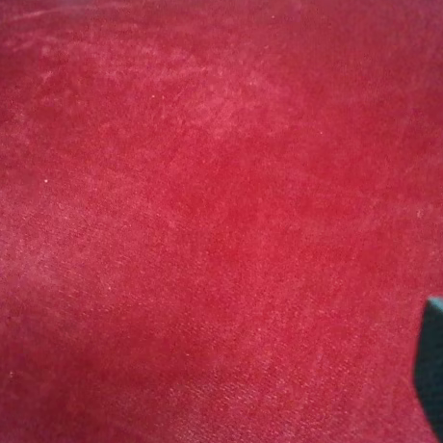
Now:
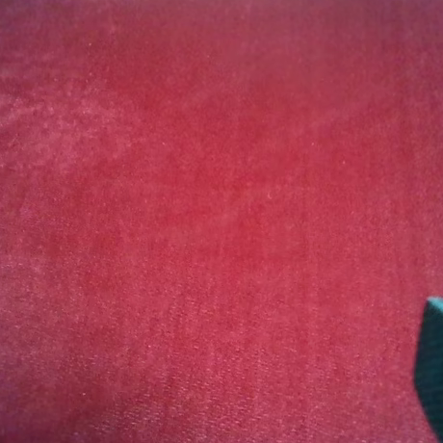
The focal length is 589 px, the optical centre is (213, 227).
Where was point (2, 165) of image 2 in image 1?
[163, 116]
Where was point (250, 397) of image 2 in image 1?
[348, 412]
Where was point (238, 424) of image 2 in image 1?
[329, 434]
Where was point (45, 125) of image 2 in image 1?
[211, 88]
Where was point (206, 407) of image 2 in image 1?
[301, 407]
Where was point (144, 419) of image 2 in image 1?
[238, 398]
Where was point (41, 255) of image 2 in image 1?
[179, 212]
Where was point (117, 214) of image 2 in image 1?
[259, 191]
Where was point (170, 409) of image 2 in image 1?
[265, 397]
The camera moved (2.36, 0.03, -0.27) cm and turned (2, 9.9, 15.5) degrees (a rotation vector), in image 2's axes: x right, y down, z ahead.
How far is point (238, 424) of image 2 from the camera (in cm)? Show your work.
In image 1: (329, 434)
Lens distortion: small
With the camera's turn undone = (329, 434) rotated by (-2, -9.9, -15.5) degrees = (280, 427)
Parallax in x = 280 - 238 = 42 px
Pixels from centre = 280 - 213 = 67 px
Depth = (focal length * move right - pixels from centre * move ahead) / parallax = (589 * 2.36 - 67 * (-0.27)) / 42 = (1390.04 - (-18.09)) / 42 = 1408.13 / 42 = 33.5 cm
